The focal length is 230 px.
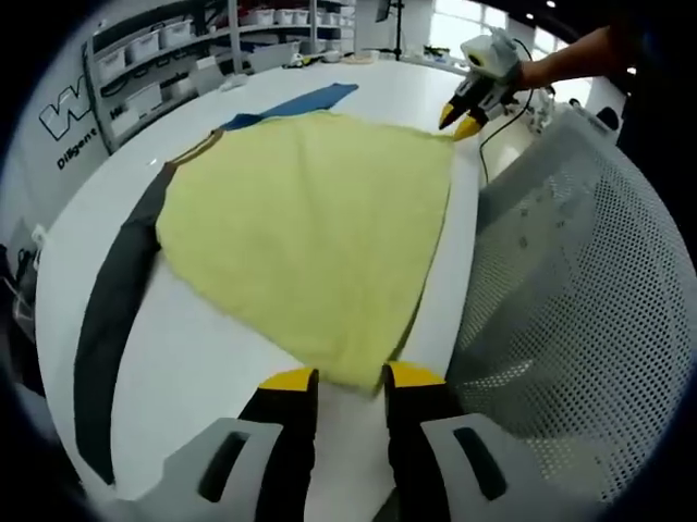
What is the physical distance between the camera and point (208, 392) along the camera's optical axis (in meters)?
0.117

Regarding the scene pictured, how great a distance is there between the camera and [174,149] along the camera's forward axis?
1.105 ft

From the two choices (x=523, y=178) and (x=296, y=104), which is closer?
(x=523, y=178)

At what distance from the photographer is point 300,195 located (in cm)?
22.6

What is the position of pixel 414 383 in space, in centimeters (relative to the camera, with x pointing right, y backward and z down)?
(2.7, -8.9, 5.4)

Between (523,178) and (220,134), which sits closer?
(523,178)

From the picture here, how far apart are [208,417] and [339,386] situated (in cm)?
9.6

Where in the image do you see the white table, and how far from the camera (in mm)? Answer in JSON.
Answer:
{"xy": [218, 370], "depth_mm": 128}

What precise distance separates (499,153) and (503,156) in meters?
0.059

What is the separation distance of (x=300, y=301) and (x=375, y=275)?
59mm

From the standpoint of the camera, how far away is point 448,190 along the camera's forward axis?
0.242 metres

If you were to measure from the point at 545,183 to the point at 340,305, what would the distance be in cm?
20.5

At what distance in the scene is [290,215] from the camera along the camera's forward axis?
0.208 m

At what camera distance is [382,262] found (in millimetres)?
182

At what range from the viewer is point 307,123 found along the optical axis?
344mm

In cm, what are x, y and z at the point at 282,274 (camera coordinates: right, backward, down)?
(-5.4, -17.4, 1.1)

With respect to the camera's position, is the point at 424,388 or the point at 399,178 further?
the point at 399,178

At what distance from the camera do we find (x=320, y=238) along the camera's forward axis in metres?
0.195
